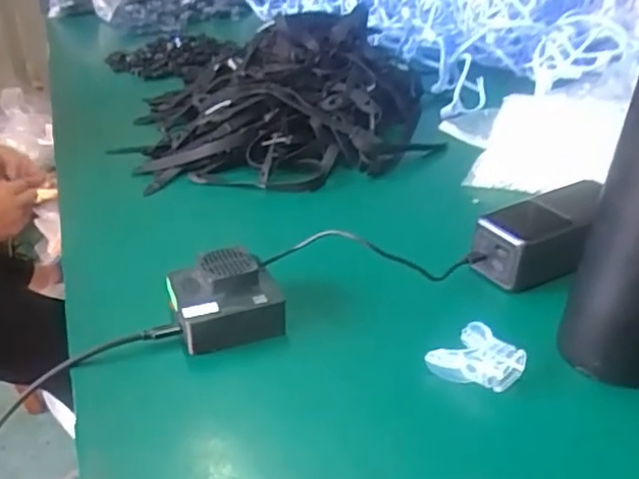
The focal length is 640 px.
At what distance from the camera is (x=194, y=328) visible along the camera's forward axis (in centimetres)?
46.1

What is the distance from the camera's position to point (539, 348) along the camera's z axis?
0.494m

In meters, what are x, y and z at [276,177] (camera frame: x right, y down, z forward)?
(-0.051, -0.066, 0.718)

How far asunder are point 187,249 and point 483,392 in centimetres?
30.2

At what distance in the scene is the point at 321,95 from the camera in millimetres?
783

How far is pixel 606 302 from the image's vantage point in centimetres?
44.3

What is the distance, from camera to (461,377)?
0.455 meters

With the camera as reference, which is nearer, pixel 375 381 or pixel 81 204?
pixel 375 381

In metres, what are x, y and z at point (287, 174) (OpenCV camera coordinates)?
(-0.039, -0.069, 0.720)

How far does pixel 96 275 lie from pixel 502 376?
0.352 m

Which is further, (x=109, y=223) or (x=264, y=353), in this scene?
(x=109, y=223)

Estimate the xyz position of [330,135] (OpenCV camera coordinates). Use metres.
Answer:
(0.008, -0.115, 0.746)

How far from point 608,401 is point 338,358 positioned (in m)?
0.184

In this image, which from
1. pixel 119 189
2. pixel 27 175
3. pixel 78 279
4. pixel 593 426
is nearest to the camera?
pixel 593 426

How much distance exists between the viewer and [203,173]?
723 mm

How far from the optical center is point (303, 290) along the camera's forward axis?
508 mm

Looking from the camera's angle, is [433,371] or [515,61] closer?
[433,371]

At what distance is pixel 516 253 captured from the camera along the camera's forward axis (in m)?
0.534

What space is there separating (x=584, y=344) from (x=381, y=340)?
0.135 meters

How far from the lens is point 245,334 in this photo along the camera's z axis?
1.562 feet

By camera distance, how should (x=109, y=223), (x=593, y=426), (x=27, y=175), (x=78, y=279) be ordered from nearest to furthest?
1. (x=593, y=426)
2. (x=78, y=279)
3. (x=109, y=223)
4. (x=27, y=175)

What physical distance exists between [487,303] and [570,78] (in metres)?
0.508

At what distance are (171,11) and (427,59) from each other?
61.5cm
